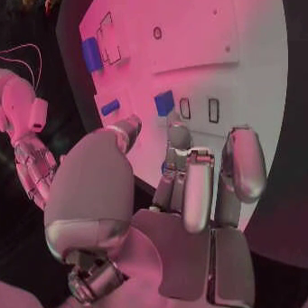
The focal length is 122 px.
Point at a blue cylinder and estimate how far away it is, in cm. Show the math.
Pixel: (92, 54)
Edge pixels: (88, 38), (95, 71)
Span in the image = sqrt((95 - 88)^2 + (71 - 38)^2) = 34 px
True span: about 6.2 cm
Depth = focal length * true span / span in the image = 122 * 6.2 / 34 = 22.2 cm
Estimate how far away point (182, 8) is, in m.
0.10
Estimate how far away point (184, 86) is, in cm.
14.2
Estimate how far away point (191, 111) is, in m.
0.15
